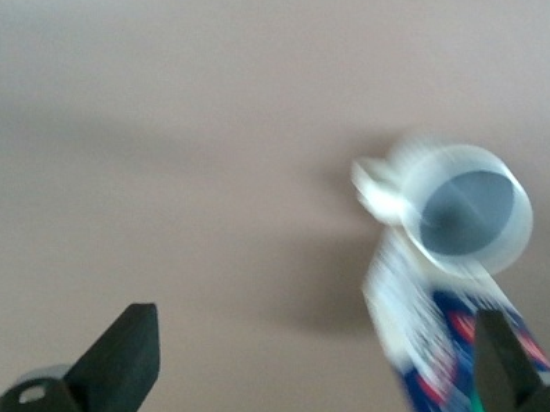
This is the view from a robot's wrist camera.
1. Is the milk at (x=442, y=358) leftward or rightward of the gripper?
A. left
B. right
B
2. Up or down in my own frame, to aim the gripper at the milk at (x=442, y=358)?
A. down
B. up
A
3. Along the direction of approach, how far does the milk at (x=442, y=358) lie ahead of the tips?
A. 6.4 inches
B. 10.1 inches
A
